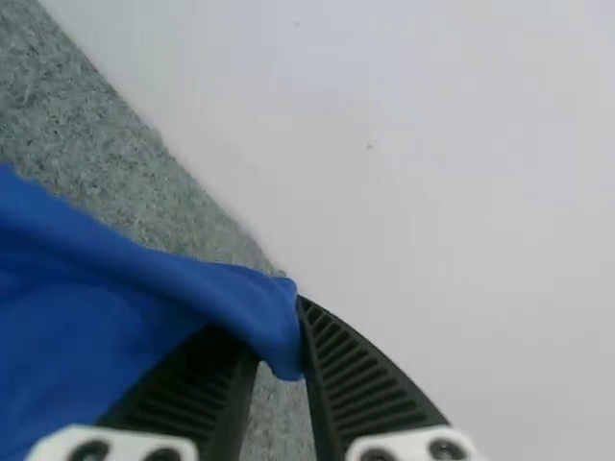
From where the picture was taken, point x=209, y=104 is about 301 millimeters away.
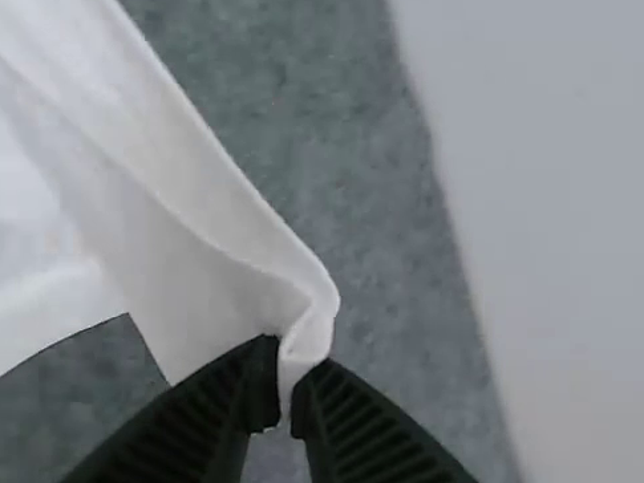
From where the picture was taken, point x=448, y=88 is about 377 millimeters away.
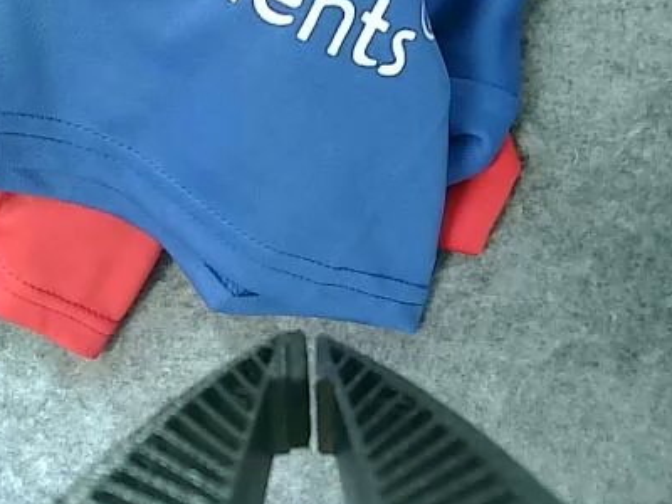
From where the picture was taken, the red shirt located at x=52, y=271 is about 258 millimeters away.
